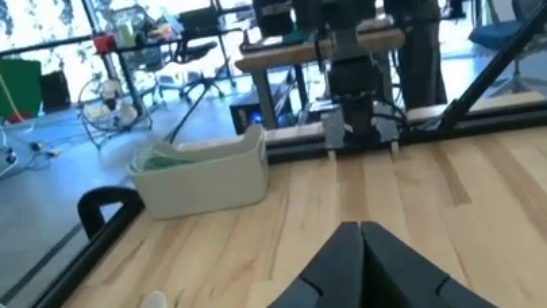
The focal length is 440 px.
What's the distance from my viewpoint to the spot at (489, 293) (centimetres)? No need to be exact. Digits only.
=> 38
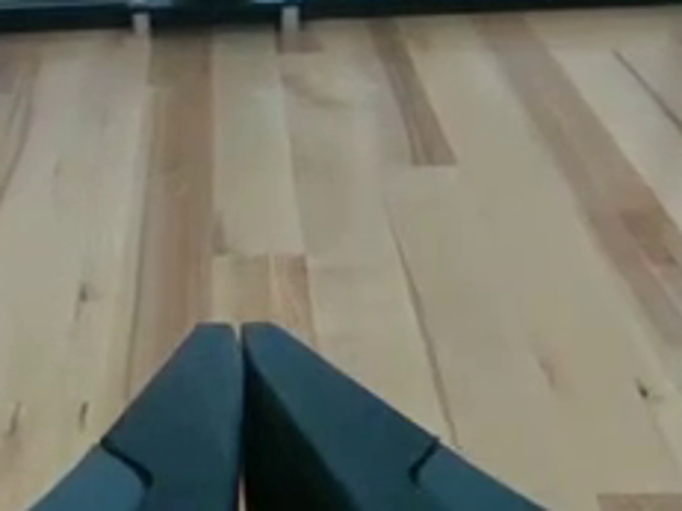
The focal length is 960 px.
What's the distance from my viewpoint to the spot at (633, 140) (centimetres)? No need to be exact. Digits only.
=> 57
